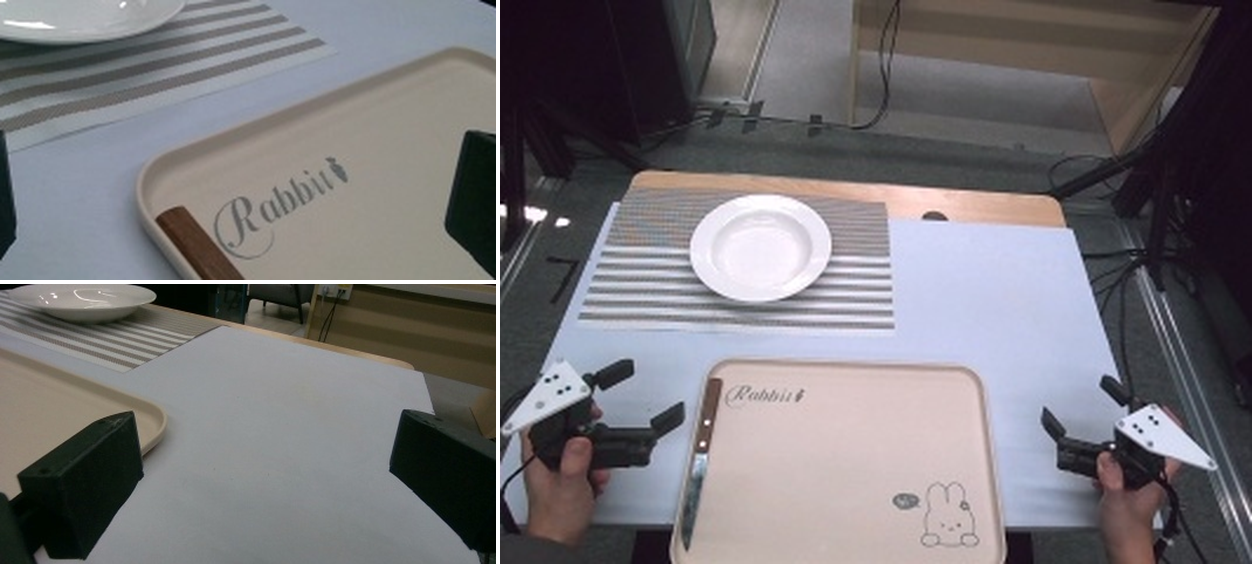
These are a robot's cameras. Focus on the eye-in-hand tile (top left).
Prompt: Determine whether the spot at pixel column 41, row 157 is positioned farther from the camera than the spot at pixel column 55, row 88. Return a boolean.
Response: false

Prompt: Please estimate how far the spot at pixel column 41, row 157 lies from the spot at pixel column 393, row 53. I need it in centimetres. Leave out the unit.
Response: 33.1

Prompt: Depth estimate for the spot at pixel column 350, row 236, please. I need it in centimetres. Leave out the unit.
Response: 23.1

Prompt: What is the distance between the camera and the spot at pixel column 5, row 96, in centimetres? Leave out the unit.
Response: 23.8

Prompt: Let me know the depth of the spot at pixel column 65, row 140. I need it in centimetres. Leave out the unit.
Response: 22.6

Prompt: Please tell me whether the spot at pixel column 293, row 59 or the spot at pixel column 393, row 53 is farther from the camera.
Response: spot at pixel column 393, row 53

